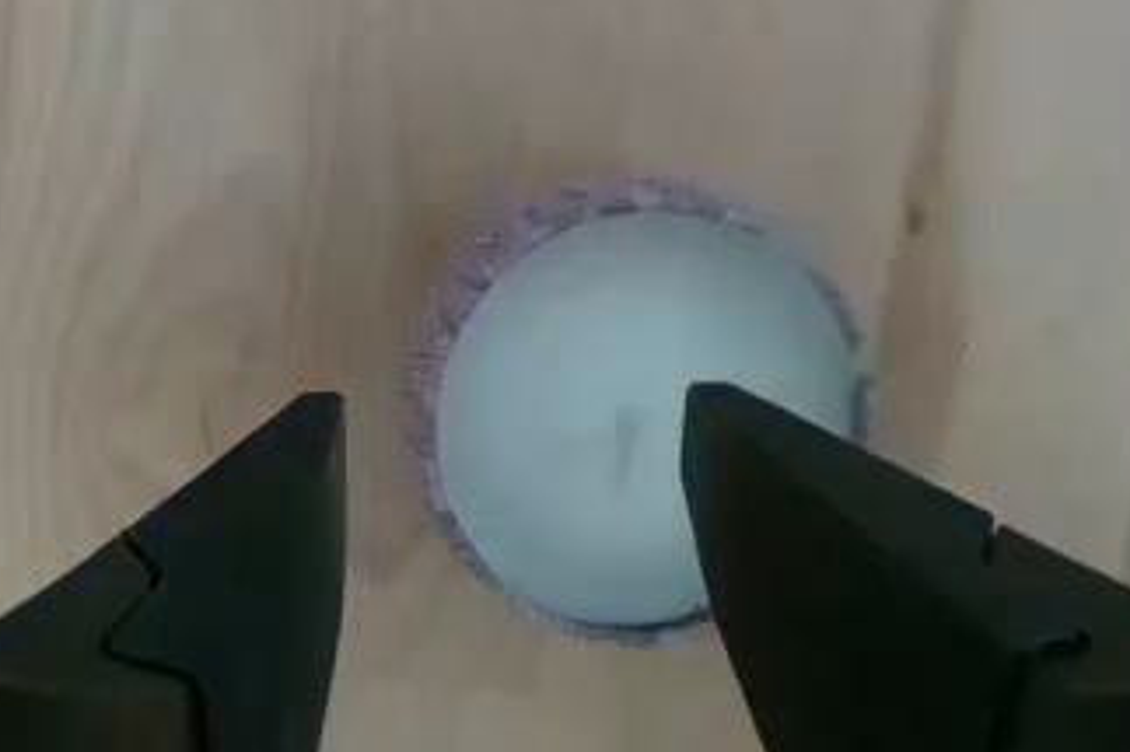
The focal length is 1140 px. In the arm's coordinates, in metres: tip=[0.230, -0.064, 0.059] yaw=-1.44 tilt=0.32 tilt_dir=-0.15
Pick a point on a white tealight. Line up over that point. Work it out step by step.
White tealight: pixel (648, 417)
Spot straight below the gripper: (459, 369)
Gap right in the image ≈ 0.024 m
Gap up in the image ≈ -0.006 m
Image right, in the arm's axes = (cos(yaw), sin(yaw)) = (cos(-1.44), sin(-1.44)) = (0.130, -0.991)
Image up, in the arm's axes = (-sin(yaw), cos(yaw)) = (0.991, 0.130)
Move = gap right × image right + gap up × image up = 0.024 × (0.130, -0.991) + (-0.006) × (0.991, 0.130) = (-0.003, -0.025) m
Goal = tip + move = (0.230, -0.064) + (-0.003, -0.025) = (0.227, -0.089) m
Length of the move = √((-0.003)² + (-0.025)²) = 0.025 m
Already lined up (within 0.02 m)? 0.025 ≥ 0.02, so no
